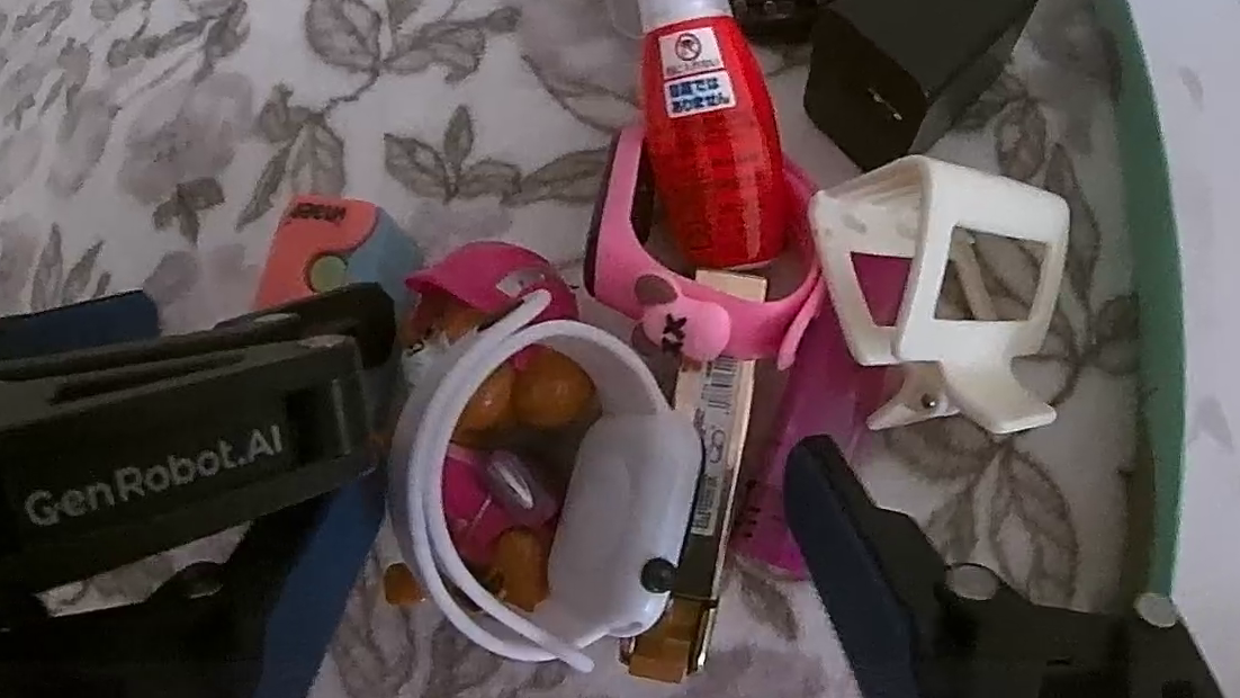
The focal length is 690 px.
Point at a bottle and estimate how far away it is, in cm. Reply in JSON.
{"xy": [707, 107], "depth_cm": 13.4}
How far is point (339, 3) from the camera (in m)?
0.231
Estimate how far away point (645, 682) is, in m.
0.125
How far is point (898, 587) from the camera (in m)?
0.070
